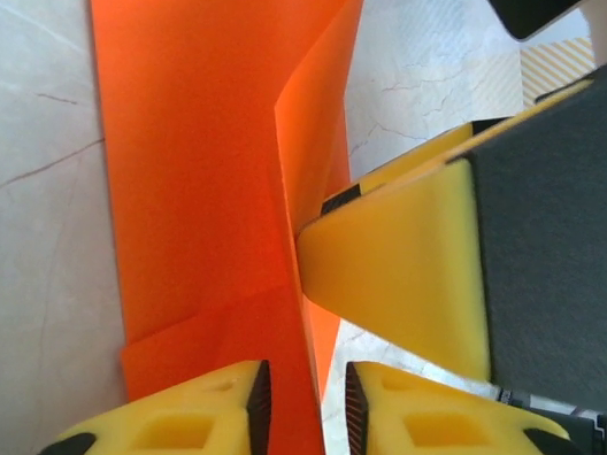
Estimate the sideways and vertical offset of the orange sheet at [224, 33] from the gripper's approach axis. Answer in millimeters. 19mm to the left; 64mm up
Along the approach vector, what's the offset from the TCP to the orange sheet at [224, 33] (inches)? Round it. 2in
